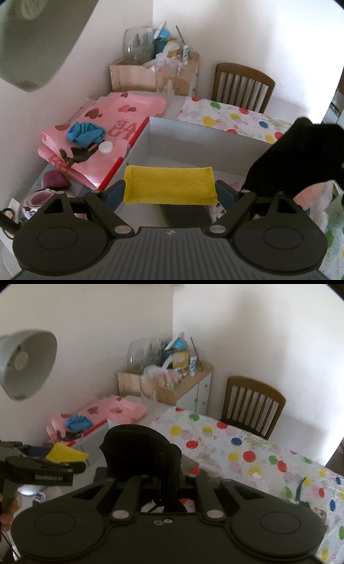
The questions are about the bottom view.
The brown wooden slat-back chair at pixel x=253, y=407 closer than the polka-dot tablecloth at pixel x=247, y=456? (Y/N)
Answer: N
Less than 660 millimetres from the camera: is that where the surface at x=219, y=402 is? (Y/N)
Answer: N
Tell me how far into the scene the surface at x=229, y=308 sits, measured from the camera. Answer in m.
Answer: I'd estimate 0.771 metres.
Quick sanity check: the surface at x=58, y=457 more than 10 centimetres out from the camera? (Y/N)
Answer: Y
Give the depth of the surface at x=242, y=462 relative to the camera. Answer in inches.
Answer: It's about 16.9 inches away.
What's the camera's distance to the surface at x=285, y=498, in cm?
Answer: That's 32.0 centimetres.
